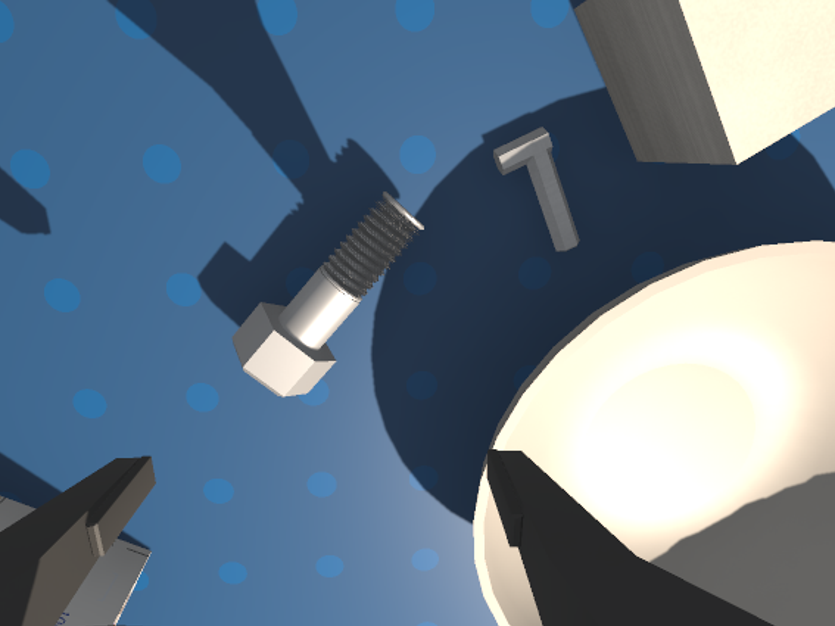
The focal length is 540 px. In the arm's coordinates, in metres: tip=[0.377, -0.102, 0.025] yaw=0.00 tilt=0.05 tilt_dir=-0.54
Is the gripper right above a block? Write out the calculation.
Block: pixel (723, 69)
Where the gripper would land: (333, 369)
Offset right in the picture ≈ 0.089 m
Offset up in the picture ≈ 0.083 m
Picture right, in the arm's axes = (cos(yaw), sin(yaw)) = (cos(0.00), sin(0.00)) = (1.000, 0.000)
Picture up, in the arm's axes = (-sin(yaw), cos(yaw)) = (0.000, 1.000)
Move = offset right × picture right + offset up × picture up = 0.089 × (1.000, 0.000) + 0.083 × (0.000, 1.000) = (0.089, 0.083) m
Target = tip + move = (0.377, -0.102) + (0.089, 0.083) = (0.466, -0.019) m
Length of the move = √(0.089² + 0.083²) = 0.122 m
Lined up (within 0.02 m)? 0.122 ≥ 0.02, so no
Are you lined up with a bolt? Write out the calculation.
Bolt: pixel (321, 305)
Where the gripper would land: (333, 369)
Offset right in the picture ≈ 0.000 m
Offset up in the picture ≈ 0.028 m
Picture right, in the arm's axes = (cos(yaw), sin(yaw)) = (cos(0.00), sin(0.00)) = (1.000, 0.000)
Picture up, in the arm's axes = (-sin(yaw), cos(yaw)) = (0.000, 1.000)
Move = offset right × picture right + offset up × picture up = 0.000 × (1.000, 0.000) + 0.028 × (0.000, 1.000) = (0.000, 0.028) m
Target = tip + move = (0.377, -0.102) + (0.000, 0.028) = (0.377, -0.074) m
Length of the move = √(0.000² + 0.028²) = 0.028 m
Lined up (within 0.02 m)? 0.028 ≥ 0.02, so no
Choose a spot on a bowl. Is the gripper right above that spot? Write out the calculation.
Bowl: pixel (710, 439)
Where the gripper would land: (333, 369)
Offset right in the picture ≈ 0.134 m
Offset up in the picture ≈ -0.031 m
Picture right, in the arm's axes = (cos(yaw), sin(yaw)) = (cos(0.00), sin(0.00)) = (1.000, 0.000)
Picture up, in the arm's axes = (-sin(yaw), cos(yaw)) = (0.000, 1.000)
Move = offset right × picture right + offset up × picture up = 0.134 × (1.000, 0.000) + (-0.031) × (0.000, 1.000) = (0.134, -0.031) m
Target = tip + move = (0.377, -0.102) + (0.134, -0.031) = (0.511, -0.133) m
Length of the move = √(0.134² + (-0.031)²) = 0.138 m
Lined up (within 0.02 m)? 0.138 ≥ 0.02, so no
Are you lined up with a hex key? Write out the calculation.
Hex key: pixel (544, 183)
Where the gripper would land: (333, 369)
Offset right in the picture ≈ 0.065 m
Offset up in the picture ≈ 0.059 m
Picture right, in the arm's axes = (cos(yaw), sin(yaw)) = (cos(0.00), sin(0.00)) = (1.000, 0.000)
Picture up, in the arm's axes = (-sin(yaw), cos(yaw)) = (0.000, 1.000)
Move = offset right × picture right + offset up × picture up = 0.065 × (1.000, 0.000) + 0.059 × (0.000, 1.000) = (0.065, 0.059) m
Target = tip + move = (0.377, -0.102) + (0.065, 0.059) = (0.442, -0.043) m
Length of the move = √(0.065² + 0.059²) = 0.088 m
Lined up (within 0.02 m)? 0.088 ≥ 0.02, so no
